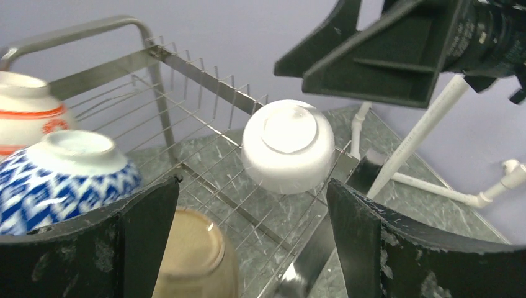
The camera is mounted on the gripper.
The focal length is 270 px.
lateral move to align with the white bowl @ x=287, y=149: 3.0 cm right
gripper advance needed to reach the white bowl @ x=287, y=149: 8.8 cm
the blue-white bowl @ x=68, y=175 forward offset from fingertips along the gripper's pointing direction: 2.3 cm
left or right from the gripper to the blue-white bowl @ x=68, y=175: left
